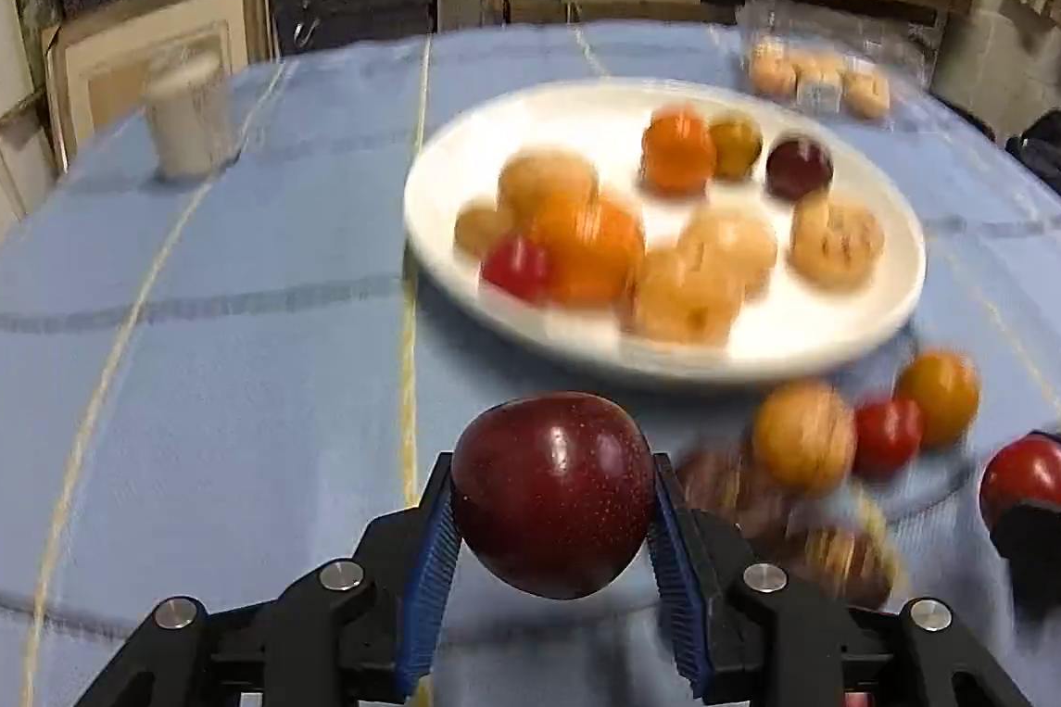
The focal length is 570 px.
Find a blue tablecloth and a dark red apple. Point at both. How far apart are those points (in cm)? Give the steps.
Blue tablecloth: pixel (201, 398), depth ≈ 20.5 cm
Dark red apple: pixel (553, 496), depth ≈ 9.4 cm
Difference in the image plane ≈ 14.8 cm
Depth difference = 20.5 - 9.4 = 11.1 cm
Total distance = √(difference in the image plane² + depth difference²) = √(14.8² + 11.1²) = 18.5 cm
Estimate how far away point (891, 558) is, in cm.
16.1
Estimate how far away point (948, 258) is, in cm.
28.5
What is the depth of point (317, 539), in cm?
16.6
